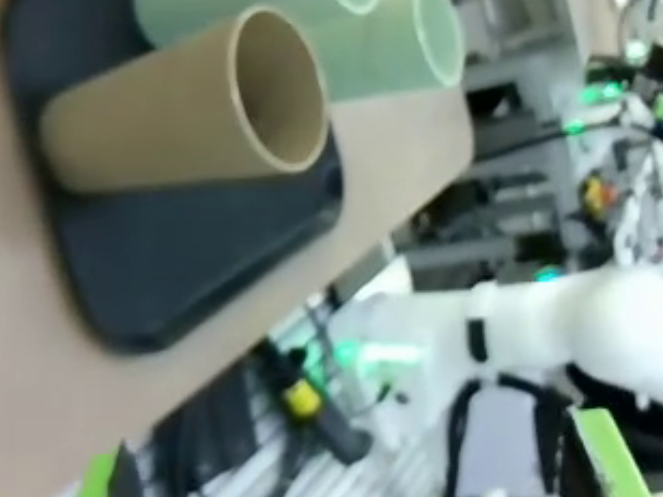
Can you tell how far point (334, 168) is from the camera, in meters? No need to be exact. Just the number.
0.70

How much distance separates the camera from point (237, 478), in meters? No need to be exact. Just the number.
0.78

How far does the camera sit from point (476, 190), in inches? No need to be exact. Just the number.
112

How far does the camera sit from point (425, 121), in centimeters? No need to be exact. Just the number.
91

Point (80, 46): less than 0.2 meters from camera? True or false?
False.

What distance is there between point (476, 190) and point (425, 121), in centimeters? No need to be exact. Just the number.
199

